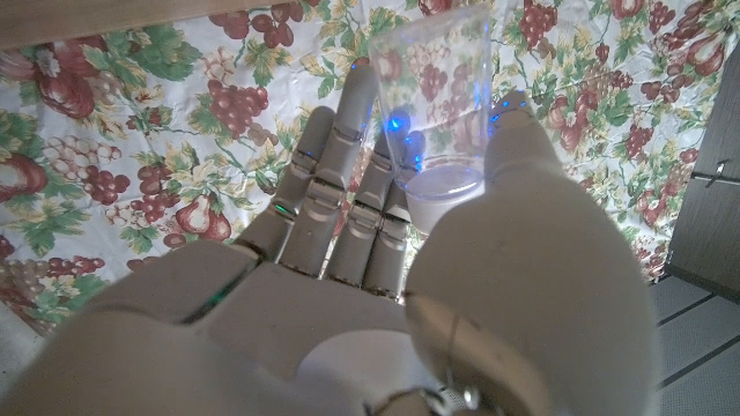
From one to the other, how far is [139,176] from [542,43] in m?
0.780

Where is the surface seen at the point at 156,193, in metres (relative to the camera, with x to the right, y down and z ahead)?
(-0.368, -0.037, 0.437)

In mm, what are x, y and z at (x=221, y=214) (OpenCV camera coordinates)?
(-279, -5, 472)

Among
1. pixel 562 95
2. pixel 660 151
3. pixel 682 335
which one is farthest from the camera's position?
pixel 682 335

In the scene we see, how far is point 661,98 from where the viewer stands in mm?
640

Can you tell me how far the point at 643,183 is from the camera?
703 mm

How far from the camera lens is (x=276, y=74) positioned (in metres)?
0.422

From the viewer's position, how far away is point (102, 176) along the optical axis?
412 mm

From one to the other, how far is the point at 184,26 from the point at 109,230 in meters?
0.333

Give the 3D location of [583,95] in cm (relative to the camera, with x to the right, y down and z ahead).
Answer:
(47.0, -25.4, 58.3)

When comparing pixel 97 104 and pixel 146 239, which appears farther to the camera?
pixel 146 239

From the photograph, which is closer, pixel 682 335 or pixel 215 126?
pixel 215 126

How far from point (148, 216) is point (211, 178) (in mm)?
121

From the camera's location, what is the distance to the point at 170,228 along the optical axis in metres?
0.457

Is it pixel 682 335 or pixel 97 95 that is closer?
pixel 97 95

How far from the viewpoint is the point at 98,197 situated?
0.421 m

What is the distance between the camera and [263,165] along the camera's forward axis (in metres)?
0.464

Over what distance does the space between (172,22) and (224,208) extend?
10.34 inches

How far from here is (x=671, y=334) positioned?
4.599 feet

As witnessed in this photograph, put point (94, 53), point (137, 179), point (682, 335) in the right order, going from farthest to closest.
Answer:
point (682, 335) → point (137, 179) → point (94, 53)

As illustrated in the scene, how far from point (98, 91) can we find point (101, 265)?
26.6cm

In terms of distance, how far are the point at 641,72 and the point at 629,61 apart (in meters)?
0.046

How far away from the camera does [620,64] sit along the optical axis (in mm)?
591
